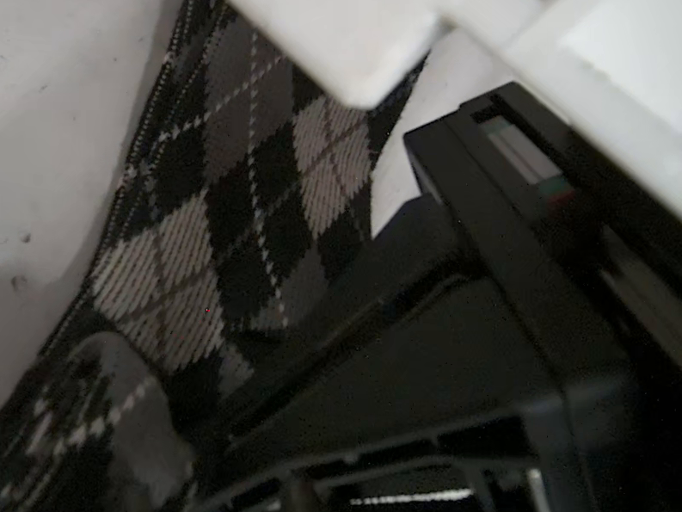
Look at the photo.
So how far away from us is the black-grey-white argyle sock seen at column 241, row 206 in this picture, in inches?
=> 5.9 in or so.
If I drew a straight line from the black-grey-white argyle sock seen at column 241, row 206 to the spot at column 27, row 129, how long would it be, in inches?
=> That's roughly 2.2 in.
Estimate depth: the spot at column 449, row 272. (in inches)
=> 4.4 in from the camera.
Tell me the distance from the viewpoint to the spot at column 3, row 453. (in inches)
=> Somewhere near 4.2 in.
